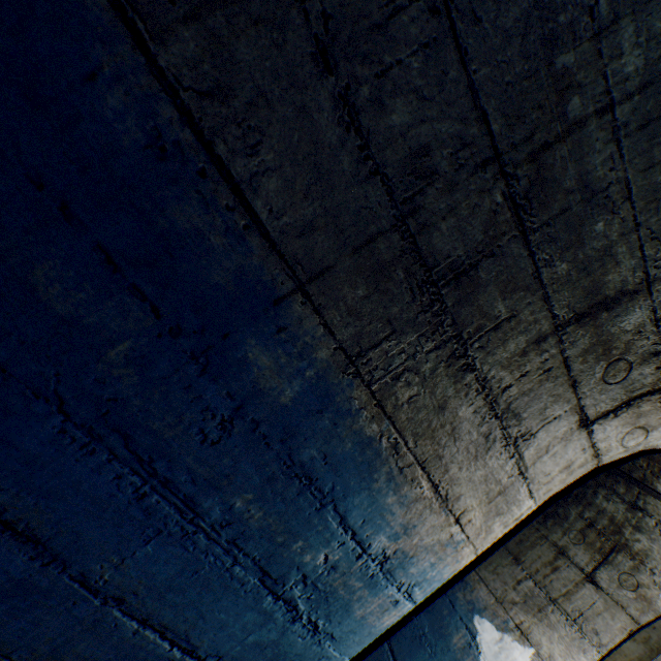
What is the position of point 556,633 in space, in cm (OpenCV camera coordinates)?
(163, 219, 239)

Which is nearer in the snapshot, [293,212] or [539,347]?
[293,212]

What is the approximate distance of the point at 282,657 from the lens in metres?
1.23

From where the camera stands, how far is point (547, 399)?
1.26 m

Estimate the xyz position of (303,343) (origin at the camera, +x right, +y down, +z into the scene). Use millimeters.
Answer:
(-78, 37, 939)

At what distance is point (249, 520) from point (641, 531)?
9.99 ft

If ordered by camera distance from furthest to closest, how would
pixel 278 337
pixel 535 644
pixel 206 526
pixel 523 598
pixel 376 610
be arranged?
pixel 523 598 → pixel 535 644 → pixel 376 610 → pixel 206 526 → pixel 278 337

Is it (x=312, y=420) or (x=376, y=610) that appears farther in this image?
(x=376, y=610)

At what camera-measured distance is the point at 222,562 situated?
1.05m

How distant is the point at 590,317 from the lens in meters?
1.17

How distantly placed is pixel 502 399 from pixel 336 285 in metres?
0.77

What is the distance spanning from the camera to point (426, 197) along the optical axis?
0.93m

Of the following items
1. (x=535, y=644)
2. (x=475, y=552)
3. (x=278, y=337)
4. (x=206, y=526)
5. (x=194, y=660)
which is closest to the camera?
(x=278, y=337)

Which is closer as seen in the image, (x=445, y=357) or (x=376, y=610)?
(x=445, y=357)

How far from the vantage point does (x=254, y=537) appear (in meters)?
1.06

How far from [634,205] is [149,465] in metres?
1.62

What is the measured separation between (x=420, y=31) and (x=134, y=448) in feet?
4.19

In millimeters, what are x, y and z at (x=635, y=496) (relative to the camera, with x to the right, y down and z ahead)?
(2312, 1256, 2504)

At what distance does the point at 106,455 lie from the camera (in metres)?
0.87

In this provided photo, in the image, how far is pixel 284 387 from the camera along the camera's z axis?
958 mm

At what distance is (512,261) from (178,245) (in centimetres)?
98

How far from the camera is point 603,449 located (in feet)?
4.64

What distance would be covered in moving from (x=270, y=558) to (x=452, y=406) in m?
0.80
